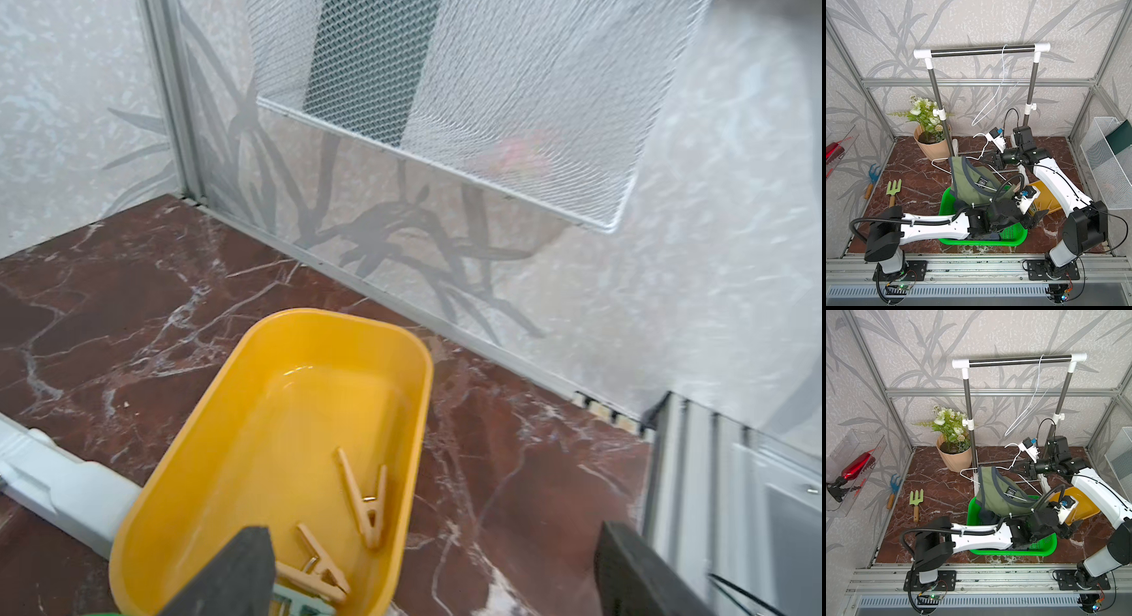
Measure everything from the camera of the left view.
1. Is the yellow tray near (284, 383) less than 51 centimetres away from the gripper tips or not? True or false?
True
